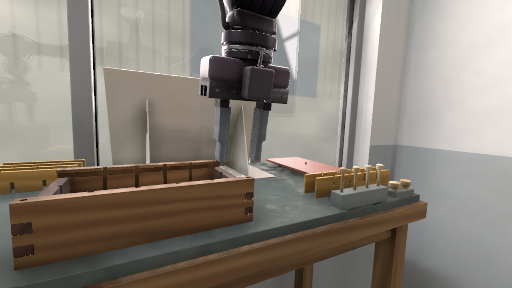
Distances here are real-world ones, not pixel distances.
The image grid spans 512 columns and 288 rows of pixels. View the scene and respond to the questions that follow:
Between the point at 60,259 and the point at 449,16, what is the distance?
4.902ft

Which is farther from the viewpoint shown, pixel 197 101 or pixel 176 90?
pixel 197 101

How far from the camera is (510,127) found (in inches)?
33.29

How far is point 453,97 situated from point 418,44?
0.32m

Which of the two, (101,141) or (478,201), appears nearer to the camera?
(478,201)

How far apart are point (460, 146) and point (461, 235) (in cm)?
38.9

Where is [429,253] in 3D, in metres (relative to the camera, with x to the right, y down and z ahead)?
(0.842, 0.532, 1.089)

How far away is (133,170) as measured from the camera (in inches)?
16.60

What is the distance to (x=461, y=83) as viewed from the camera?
0.97m

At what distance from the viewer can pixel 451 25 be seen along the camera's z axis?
3.275ft

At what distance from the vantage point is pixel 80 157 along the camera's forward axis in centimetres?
64.6

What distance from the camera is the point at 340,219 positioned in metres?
0.42

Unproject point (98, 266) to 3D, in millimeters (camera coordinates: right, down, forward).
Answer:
(-171, 133, 244)

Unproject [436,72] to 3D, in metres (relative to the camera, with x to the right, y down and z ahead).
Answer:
(0.846, -0.335, 1.051)

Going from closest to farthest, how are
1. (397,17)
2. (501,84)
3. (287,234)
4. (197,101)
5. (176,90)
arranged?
(287,234)
(176,90)
(197,101)
(501,84)
(397,17)

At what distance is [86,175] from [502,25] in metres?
1.42

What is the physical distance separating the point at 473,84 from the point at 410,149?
37.1cm

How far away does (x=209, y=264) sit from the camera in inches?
11.50

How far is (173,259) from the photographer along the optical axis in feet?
0.92

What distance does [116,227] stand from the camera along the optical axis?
0.27m

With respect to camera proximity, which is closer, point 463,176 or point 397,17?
point 463,176

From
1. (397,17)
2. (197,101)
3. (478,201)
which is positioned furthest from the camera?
(397,17)

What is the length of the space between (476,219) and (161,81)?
1.30m
